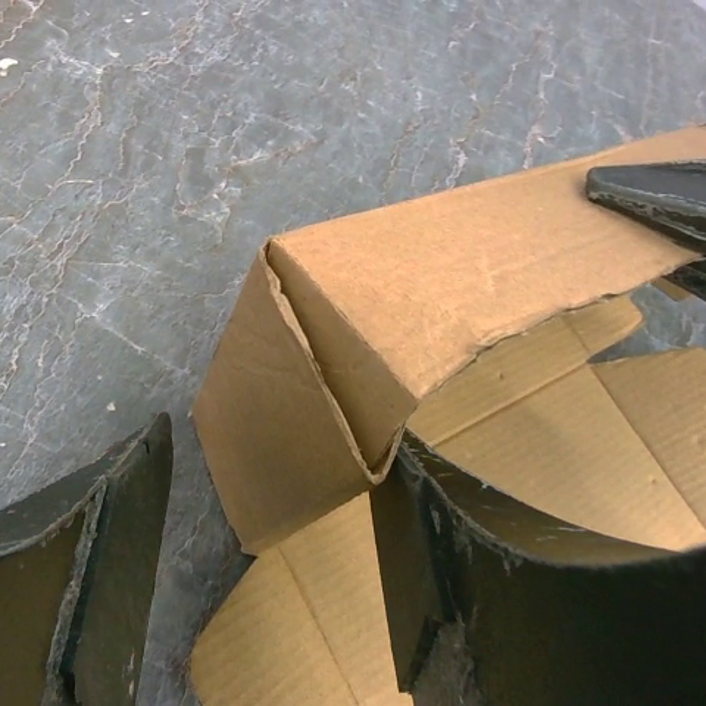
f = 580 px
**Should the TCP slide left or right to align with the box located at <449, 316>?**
right

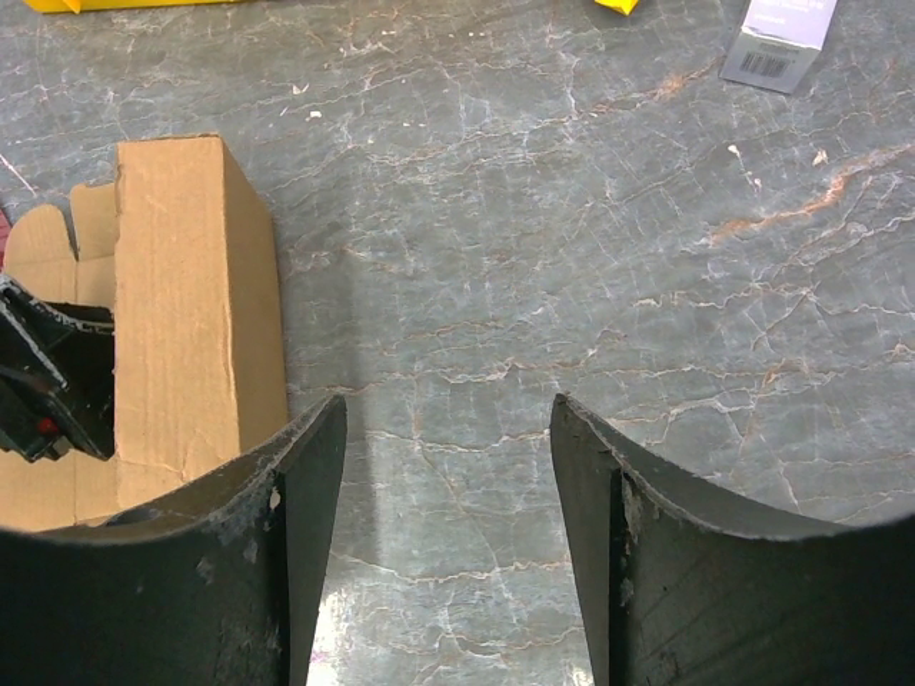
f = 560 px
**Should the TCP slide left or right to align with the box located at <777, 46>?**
right

